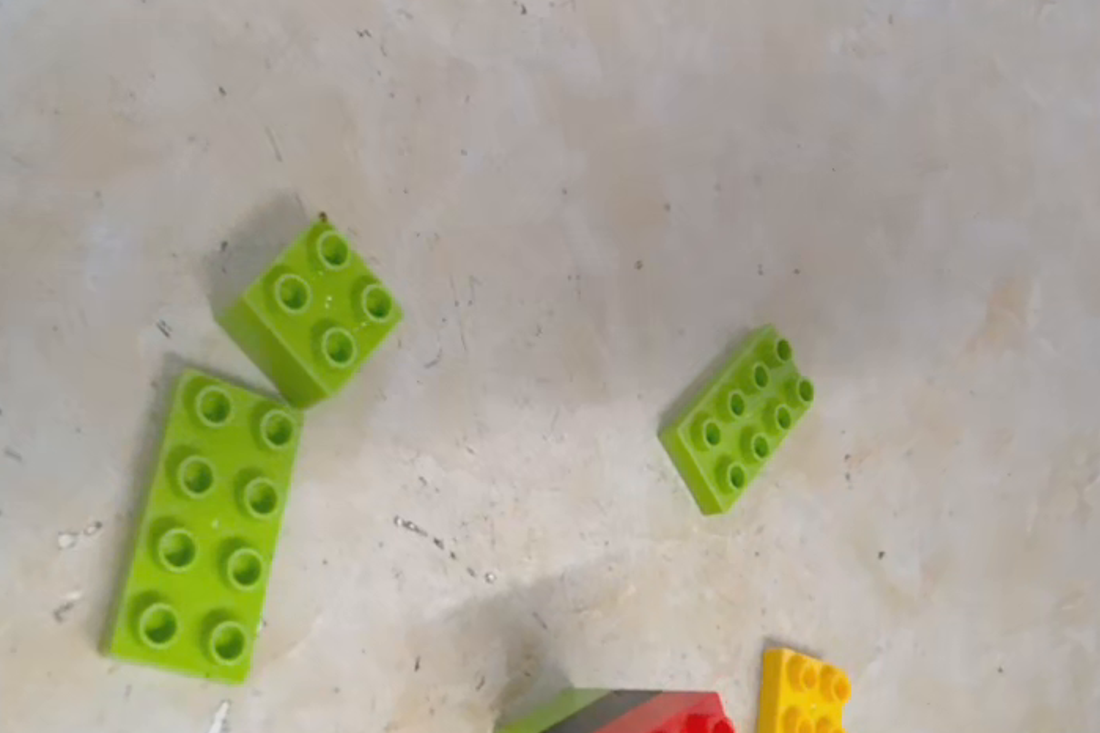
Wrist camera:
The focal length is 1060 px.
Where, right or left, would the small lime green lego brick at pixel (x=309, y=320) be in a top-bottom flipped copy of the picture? Left
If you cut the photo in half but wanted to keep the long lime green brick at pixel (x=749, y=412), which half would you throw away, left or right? Left
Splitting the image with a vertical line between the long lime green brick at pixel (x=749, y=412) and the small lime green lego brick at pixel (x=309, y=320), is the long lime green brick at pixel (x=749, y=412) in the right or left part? Right
